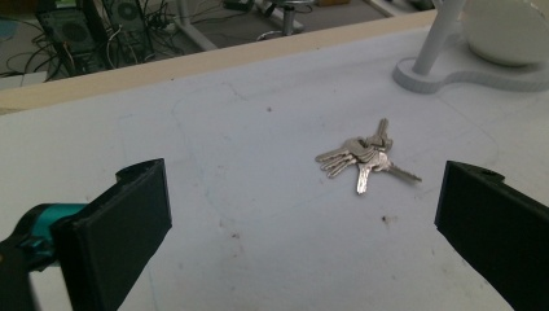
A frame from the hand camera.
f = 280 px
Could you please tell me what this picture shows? It shows a bunch of silver metal keys lying on a white tabletop, with the dark fingers of a gripper at the left and right edges.
So how far away from us is the keys at pixel (364, 158) in this picture (centimeters)? Number only. 25.3
In this picture, how far from the camera is the surface at (109, 68) (centimeters)? Number only. 134.0
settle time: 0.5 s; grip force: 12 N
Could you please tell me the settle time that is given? The settle time given is 0.5 s.
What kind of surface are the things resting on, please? They are resting on a white tabletop with a few marks and smudges.
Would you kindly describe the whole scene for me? Several silver keys are fanned out on a white, slightly marked table between two dark gripper fingers. A grey stand and a rounded pale object are at the upper right. Beyond the table's edge, dark equipment and tangled cables can be seen on the floor.
